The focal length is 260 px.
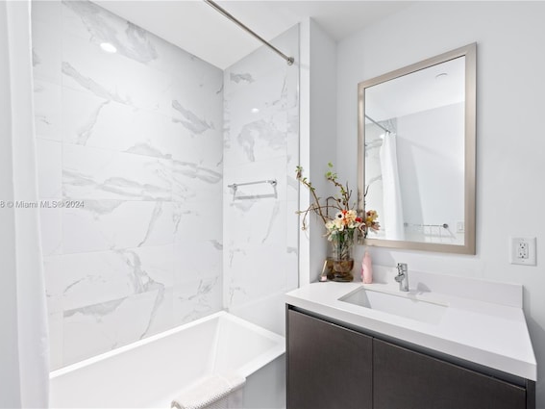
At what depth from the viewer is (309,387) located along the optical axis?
1.24 meters

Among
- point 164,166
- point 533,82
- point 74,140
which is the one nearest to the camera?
point 533,82

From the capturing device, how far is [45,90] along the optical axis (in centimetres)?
131

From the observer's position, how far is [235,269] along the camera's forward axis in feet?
6.69

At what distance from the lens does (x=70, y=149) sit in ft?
4.57

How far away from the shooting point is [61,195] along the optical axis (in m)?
1.36

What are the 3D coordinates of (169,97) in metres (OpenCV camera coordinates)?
(-0.71, -0.74, 1.82)

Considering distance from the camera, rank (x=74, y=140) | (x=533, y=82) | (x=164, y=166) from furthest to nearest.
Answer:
(x=164, y=166) > (x=74, y=140) > (x=533, y=82)

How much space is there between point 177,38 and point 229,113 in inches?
23.1

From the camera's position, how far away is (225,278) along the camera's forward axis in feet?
6.96

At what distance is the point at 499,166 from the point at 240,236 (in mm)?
1565

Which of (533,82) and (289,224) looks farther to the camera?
(289,224)

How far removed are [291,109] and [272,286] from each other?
116 cm

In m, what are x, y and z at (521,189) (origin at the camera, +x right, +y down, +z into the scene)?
(1.08, -0.07, 1.14)

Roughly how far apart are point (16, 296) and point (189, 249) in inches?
54.9

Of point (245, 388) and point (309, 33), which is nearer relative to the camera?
point (245, 388)

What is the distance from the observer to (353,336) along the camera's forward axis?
108 centimetres

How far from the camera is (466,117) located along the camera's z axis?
49.7 inches

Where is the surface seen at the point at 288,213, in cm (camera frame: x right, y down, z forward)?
(11, 6, 168)

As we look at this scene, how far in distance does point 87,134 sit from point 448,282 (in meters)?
2.05

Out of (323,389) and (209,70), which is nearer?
(323,389)

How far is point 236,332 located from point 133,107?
166 centimetres

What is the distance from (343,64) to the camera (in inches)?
68.1
